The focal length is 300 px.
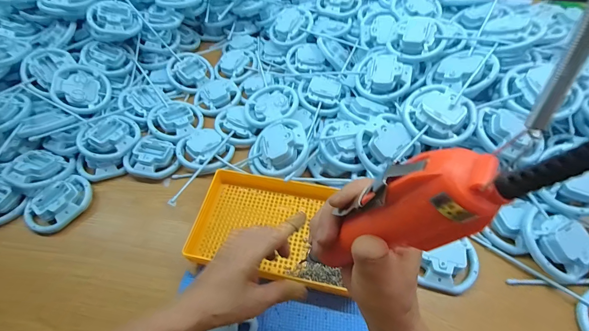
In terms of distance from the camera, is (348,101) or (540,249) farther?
(348,101)

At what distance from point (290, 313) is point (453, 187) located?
322 millimetres

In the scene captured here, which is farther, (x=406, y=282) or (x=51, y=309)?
(x=51, y=309)

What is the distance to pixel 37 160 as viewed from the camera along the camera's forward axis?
1.645 feet

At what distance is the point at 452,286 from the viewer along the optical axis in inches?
16.16

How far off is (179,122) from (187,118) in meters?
0.02

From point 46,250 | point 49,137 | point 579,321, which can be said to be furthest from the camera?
point 49,137

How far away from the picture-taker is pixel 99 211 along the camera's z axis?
0.49 meters

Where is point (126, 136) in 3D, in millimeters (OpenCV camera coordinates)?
(-308, -54, 531)

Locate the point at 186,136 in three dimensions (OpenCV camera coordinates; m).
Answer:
(-0.207, -0.056, 0.558)

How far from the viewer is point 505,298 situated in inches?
16.46

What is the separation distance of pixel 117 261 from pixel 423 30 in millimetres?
644

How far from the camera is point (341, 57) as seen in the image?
0.62 metres

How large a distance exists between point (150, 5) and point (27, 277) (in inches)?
23.66

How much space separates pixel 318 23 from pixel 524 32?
394 mm

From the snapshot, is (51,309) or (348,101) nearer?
(51,309)

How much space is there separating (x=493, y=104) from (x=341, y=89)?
256 mm

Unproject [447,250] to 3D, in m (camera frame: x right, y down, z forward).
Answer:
(0.206, 0.116, 0.419)

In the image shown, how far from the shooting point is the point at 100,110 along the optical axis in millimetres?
584

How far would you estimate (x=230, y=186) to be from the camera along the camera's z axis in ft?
1.62

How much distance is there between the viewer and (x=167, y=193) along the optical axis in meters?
0.52

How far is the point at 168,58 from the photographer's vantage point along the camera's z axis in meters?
0.70

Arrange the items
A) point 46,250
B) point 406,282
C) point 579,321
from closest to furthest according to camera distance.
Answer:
point 406,282, point 579,321, point 46,250
